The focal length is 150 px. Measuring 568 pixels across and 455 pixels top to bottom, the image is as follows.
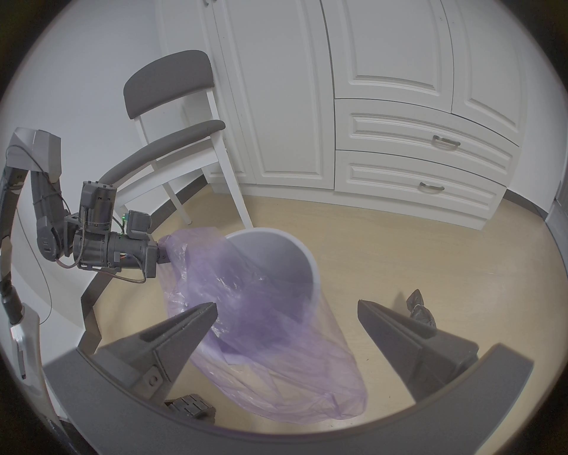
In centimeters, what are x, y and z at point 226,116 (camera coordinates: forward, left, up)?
(57.1, 25.6, 50.0)

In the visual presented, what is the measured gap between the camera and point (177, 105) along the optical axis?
1.927ft

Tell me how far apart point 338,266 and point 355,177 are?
35.7 cm

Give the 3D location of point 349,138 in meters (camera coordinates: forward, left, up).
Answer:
(0.473, -0.231, 0.316)

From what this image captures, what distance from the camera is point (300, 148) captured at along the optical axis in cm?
57.6

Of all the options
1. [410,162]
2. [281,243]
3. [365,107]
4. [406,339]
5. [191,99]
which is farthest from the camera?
[191,99]

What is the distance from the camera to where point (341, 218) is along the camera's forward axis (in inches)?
25.02

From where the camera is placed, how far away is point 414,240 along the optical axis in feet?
1.587

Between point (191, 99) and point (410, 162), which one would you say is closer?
point (410, 162)

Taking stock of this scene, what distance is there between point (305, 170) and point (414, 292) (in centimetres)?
58.3

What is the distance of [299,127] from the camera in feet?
1.697

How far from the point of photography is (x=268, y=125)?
1.807ft

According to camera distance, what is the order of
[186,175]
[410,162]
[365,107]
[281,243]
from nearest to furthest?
[281,243] < [365,107] < [410,162] < [186,175]

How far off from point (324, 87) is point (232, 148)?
49.7cm

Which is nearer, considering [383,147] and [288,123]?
[383,147]

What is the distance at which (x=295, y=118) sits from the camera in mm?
497

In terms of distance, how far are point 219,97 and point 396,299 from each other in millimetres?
992

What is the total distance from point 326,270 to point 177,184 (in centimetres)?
109.9

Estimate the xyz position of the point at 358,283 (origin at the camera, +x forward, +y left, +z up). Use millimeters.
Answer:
(419, -222, -164)

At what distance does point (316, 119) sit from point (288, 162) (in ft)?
0.720

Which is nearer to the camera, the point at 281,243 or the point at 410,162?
the point at 281,243

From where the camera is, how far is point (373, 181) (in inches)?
21.45

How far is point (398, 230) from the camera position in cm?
53.3
